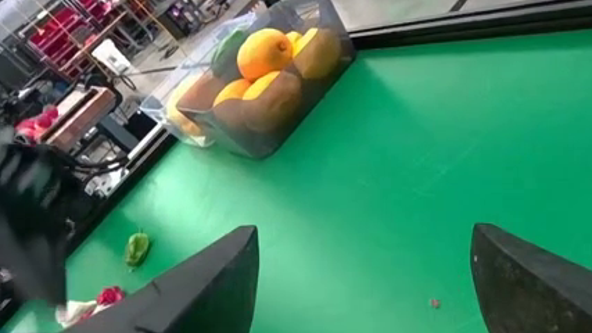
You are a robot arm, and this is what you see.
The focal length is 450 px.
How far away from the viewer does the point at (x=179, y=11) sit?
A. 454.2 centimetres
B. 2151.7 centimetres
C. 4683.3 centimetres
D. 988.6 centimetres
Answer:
A. 454.2 centimetres
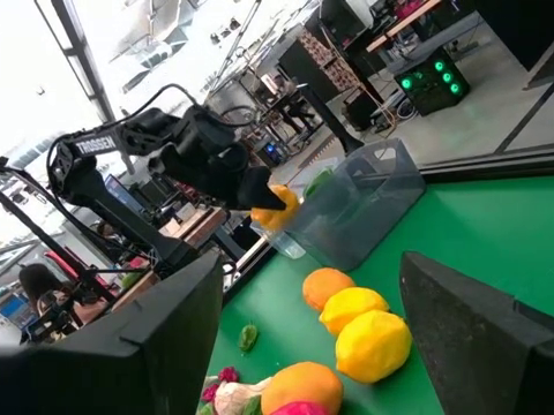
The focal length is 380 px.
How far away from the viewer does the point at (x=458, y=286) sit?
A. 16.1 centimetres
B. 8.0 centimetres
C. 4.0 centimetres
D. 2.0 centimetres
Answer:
B. 8.0 centimetres
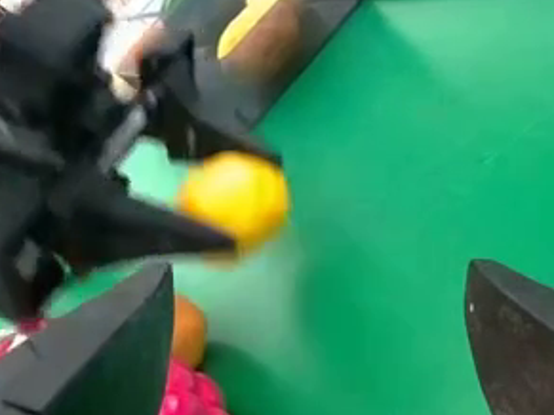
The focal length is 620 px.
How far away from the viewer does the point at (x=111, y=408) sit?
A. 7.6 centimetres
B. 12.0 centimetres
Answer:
A. 7.6 centimetres
